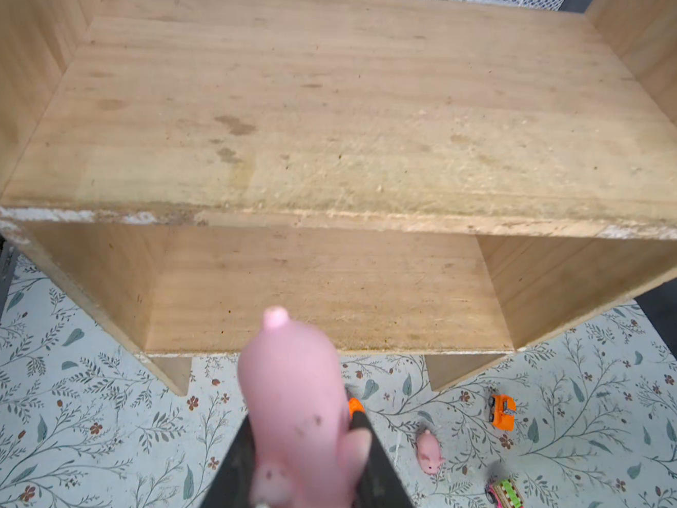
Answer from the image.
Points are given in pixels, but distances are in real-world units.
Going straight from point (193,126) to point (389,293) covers 10.9 inches.
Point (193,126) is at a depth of 6.6 inches.
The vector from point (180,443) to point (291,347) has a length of 19.1 inches.
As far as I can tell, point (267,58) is 8.0 inches from the camera.
